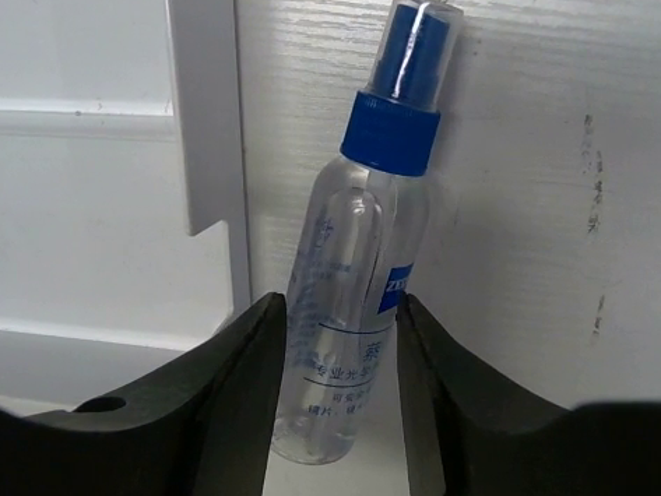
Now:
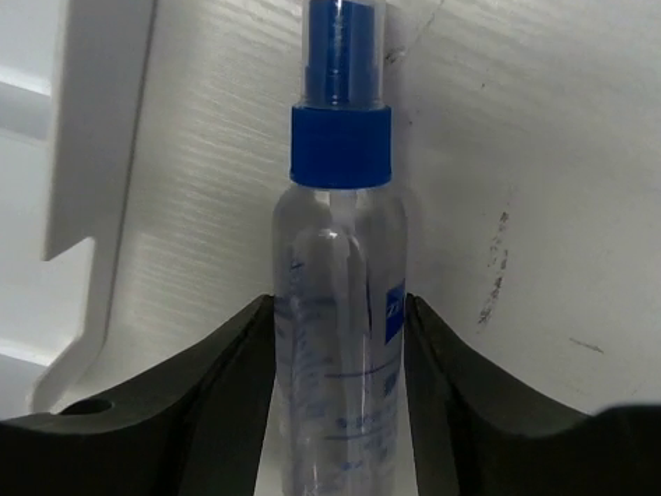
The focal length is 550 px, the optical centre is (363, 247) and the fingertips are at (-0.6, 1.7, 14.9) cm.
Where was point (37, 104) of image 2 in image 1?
[162, 124]
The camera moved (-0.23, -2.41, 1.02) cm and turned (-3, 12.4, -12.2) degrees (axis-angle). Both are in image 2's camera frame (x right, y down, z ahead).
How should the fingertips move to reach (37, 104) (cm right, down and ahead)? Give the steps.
In image 1: (162, 124)
Lens distortion: small
With the camera's turn undone = (162, 124) rotated by (3, -12.4, 12.2) degrees = (49, 20)
Disparity in y = 20 - 104 = -84 px
Pixels from centre = 20 - 247 = -227 px
Depth = (focal length * move down - pixels from centre * move ahead) / disparity = (550 * (-2.41) - (-227) * 1.02) / (-84) = (-1325.5 - (-231.54)) / (-84) = -1093.96 / (-84) = 13.0 cm
Right of the camera ≈ -7.8 cm
Down from the camera ≈ -3.5 cm
From the fingertips = (right, down, depth) - fingertips = (-7.8, -3.5, 13.0) - (-0.6, 1.7, 14.9) = (-7.2, -5.2, -1.9) cm
Between the fingers? no
